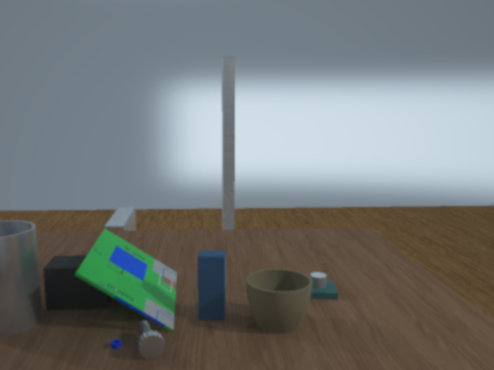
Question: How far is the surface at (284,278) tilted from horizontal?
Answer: 86°

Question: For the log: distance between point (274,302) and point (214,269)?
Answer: 7.4 centimetres

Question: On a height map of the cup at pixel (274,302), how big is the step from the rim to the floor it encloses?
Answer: 4.2 centimetres

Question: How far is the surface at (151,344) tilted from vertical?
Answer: 0°

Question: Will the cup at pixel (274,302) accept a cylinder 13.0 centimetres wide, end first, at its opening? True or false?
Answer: False

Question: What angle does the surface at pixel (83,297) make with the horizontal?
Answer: 90°

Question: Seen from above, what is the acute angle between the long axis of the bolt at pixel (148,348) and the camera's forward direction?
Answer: 21°

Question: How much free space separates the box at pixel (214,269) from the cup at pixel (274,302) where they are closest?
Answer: 2.3 centimetres

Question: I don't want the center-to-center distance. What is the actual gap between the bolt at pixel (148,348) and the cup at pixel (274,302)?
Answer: 9.8 centimetres

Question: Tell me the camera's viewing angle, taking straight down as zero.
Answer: 80°

